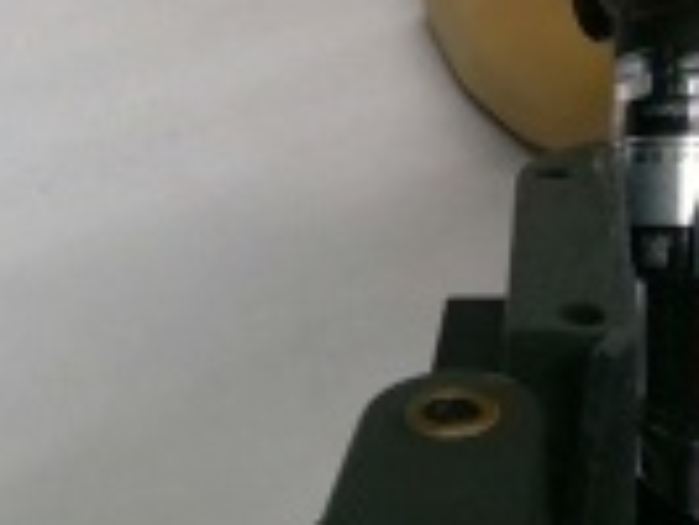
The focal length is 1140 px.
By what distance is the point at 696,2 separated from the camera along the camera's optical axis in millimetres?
84

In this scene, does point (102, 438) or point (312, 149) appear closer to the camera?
point (102, 438)

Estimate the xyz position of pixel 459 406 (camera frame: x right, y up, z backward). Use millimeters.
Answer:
(7, -9, -72)

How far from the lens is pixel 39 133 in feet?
0.69

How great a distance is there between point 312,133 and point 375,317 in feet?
0.14

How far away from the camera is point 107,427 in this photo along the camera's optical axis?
182 millimetres

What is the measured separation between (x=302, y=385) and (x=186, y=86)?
6.7cm

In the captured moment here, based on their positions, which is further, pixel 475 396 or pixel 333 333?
pixel 333 333

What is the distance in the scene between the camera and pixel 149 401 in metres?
0.19

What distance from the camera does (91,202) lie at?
205mm

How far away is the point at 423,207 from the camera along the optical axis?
22.4 centimetres

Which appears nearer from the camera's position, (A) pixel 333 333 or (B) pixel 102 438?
(B) pixel 102 438

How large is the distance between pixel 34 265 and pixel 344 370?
5.2 cm

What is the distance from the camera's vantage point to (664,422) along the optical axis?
88 mm

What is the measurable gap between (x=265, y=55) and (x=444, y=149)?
40 mm

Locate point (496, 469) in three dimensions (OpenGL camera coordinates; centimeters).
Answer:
(0.9, -1.2, -6.6)

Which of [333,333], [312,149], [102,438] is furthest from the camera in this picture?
[312,149]

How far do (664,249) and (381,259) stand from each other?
0.12 metres

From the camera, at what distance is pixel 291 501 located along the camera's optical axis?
0.596 feet

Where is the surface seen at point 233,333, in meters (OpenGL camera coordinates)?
(-0.018, -0.012, -0.197)

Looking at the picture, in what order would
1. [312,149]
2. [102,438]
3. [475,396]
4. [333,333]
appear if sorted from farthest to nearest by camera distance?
[312,149], [333,333], [102,438], [475,396]

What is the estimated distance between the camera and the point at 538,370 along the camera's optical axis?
0.08 meters
